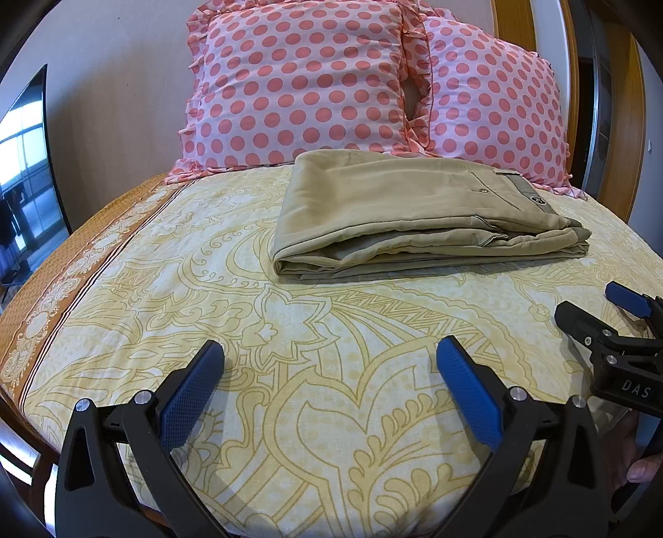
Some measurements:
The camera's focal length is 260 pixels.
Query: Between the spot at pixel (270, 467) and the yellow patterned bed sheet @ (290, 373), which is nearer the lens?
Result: spot at pixel (270, 467)
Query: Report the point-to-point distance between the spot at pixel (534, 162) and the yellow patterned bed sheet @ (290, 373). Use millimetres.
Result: 590
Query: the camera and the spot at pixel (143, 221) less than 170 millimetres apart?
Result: no
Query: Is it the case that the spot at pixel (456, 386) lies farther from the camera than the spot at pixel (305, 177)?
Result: no
